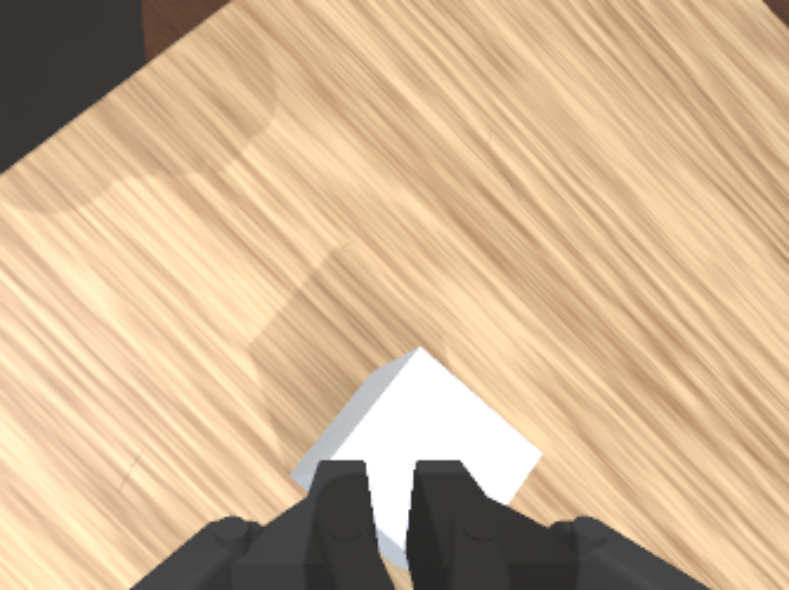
<question>Distance from the jaw tips to the cube at (419,430) along the approach axis? Roughly is fine.</question>
<answer>8 centimeters</answer>
<question>Straight-line distance, gripper fingertips to point (317,350)? Roughly is fine.</question>
<answer>14 centimeters</answer>
<question>For the cube at (419,430), what's the left/right correction for the gripper? Roughly is fine.</question>
<answer>right: 2 centimeters</answer>
